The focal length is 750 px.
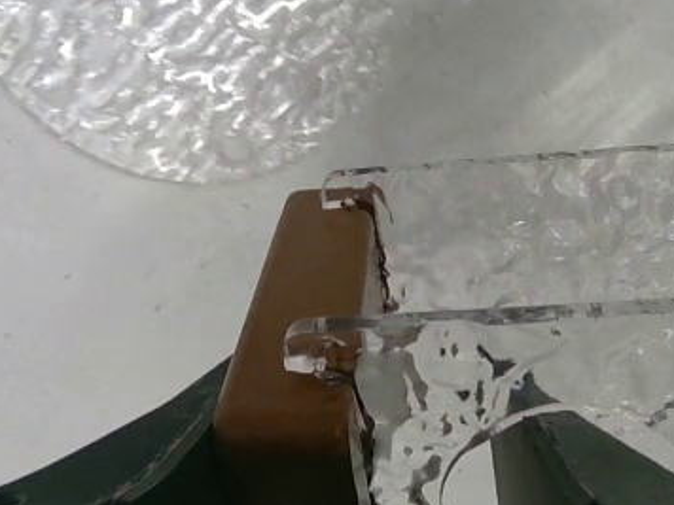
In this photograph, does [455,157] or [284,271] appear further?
[455,157]

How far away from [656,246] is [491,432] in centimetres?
8.0

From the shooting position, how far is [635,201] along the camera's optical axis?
158 mm

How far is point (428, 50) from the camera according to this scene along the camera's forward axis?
197 millimetres

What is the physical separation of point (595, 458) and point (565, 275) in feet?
0.273

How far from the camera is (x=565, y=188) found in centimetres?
15.8

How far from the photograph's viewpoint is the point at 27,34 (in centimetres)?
20.7

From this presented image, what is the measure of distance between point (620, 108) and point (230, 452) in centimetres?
15.0

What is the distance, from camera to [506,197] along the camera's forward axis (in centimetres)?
16.0

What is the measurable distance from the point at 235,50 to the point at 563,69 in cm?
8.7

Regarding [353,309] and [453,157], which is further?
[453,157]

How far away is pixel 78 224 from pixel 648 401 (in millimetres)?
180

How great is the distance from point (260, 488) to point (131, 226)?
0.144 m

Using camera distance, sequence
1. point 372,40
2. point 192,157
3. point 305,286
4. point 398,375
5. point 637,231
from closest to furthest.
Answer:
point 398,375 → point 305,286 → point 637,231 → point 372,40 → point 192,157

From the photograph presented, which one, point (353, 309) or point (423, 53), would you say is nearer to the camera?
point (353, 309)

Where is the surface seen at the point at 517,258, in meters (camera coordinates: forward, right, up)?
(0.164, 0.041, -0.001)

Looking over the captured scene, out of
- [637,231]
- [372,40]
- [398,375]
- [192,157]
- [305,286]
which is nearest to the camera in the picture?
[398,375]

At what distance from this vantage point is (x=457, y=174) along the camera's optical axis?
0.159 metres

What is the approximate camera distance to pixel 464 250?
0.539ft

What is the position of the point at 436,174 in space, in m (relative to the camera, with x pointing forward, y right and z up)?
(0.159, 0.021, 0.017)

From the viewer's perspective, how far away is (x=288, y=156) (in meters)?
0.214

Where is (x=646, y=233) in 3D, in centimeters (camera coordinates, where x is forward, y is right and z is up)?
(16.0, 6.9, 0.4)

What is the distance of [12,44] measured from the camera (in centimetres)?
20.8
